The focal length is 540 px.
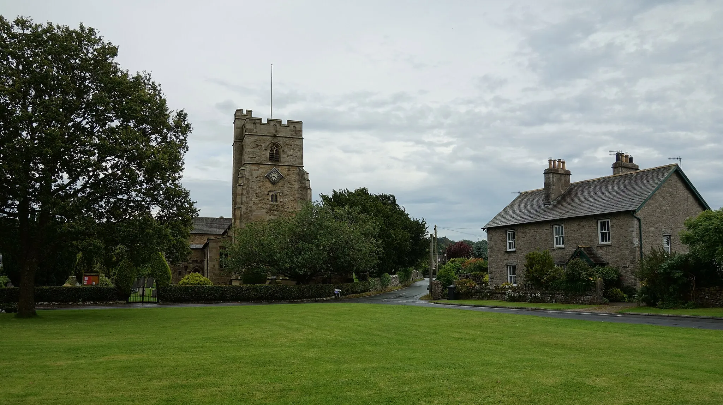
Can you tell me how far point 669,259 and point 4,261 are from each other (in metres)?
47.8

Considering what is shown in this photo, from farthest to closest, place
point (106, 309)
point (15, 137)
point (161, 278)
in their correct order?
point (161, 278)
point (106, 309)
point (15, 137)

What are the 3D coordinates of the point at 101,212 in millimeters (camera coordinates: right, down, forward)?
(-11460, 428, 23625)

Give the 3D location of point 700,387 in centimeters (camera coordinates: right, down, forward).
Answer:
(515, 282, 815)

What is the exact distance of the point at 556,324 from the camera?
1772 centimetres

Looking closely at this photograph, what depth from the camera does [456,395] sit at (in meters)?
7.66

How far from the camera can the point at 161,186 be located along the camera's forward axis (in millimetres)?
23844

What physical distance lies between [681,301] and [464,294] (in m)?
16.3

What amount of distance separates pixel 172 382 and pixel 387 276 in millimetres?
55963

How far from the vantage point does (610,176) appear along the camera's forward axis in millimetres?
37062

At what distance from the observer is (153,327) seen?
17.8 metres

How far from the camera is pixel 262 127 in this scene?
6172 cm

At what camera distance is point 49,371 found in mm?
9539

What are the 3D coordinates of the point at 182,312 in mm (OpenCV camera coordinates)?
(-9153, 5611, 27438)

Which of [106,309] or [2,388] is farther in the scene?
[106,309]

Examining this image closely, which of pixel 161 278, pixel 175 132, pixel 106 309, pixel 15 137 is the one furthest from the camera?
pixel 161 278

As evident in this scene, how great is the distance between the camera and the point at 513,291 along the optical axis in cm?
3509

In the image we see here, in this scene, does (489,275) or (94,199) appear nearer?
(94,199)

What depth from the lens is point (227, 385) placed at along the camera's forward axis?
8.28 metres

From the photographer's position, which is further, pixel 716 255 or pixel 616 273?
pixel 616 273

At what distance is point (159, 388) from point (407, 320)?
40.2ft

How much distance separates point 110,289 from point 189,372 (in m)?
32.7

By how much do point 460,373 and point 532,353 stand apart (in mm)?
3089
